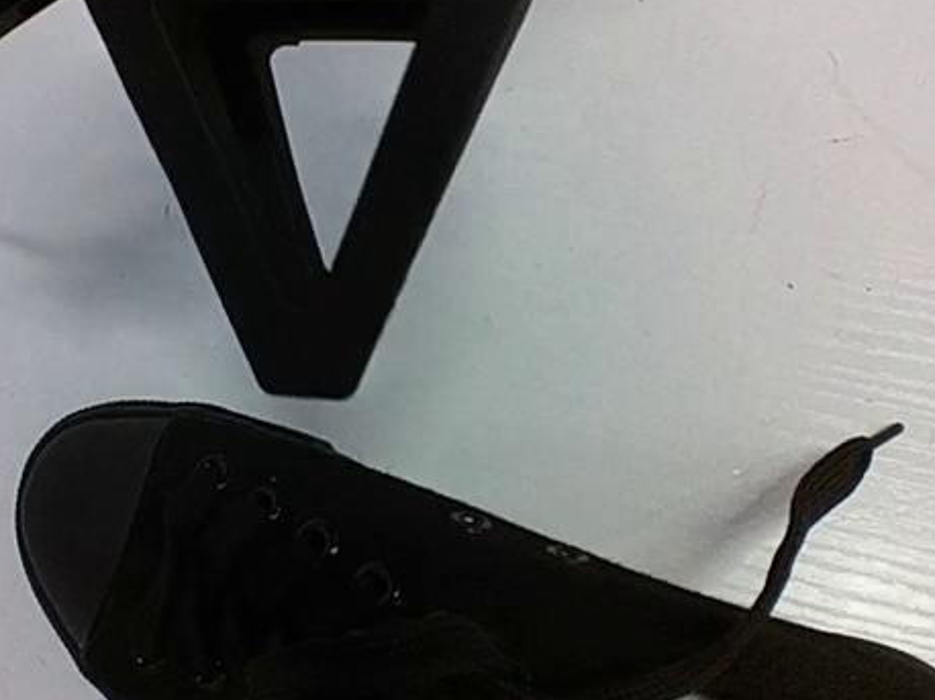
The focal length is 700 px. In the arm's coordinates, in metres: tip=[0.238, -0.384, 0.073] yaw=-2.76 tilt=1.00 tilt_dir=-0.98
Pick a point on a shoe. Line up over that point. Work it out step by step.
Shoe: pixel (313, 623)
Spot straight below the gripper: (484, 654)
Offset right in the image ≈ -0.022 m
Offset up in the image ≈ 0.006 m
Image right, in the arm's axes = (cos(yaw), sin(yaw)) = (cos(-2.76), sin(-2.76)) = (-0.928, -0.372)
Image up, in the arm's axes = (-sin(yaw), cos(yaw)) = (0.372, -0.928)
Move = offset right × image right + offset up × image up = -0.022 × (-0.928, -0.372) + 0.006 × (0.372, -0.928) = (0.023, 0.003) m
Goal = tip + move = (0.238, -0.384) + (0.023, 0.003) = (0.261, -0.381) m
Distance to move = √(0.023² + 0.003²) = 0.023 m
Lined up before moving (within 0.02 m)? 0.023 ≥ 0.02, so no
